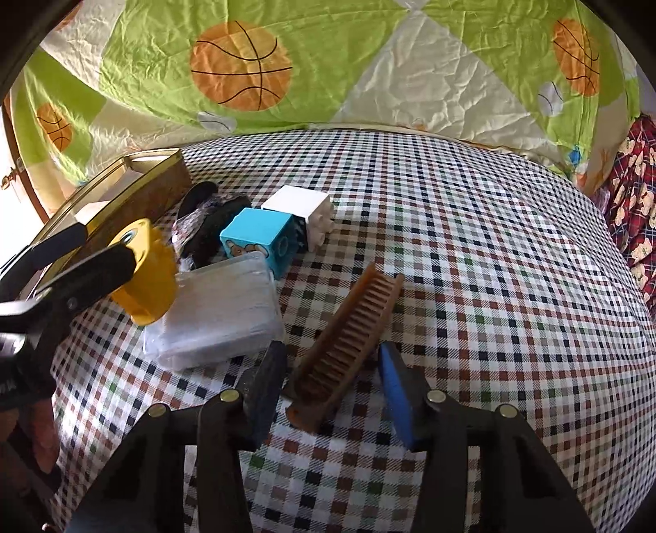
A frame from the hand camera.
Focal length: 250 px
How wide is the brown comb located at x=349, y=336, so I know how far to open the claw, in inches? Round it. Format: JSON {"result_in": 1}
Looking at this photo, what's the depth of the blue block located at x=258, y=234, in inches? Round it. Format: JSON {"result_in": 6}
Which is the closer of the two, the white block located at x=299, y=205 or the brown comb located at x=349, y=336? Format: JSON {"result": "brown comb"}
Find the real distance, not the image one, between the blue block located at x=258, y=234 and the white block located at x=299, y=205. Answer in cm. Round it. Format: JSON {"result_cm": 4}
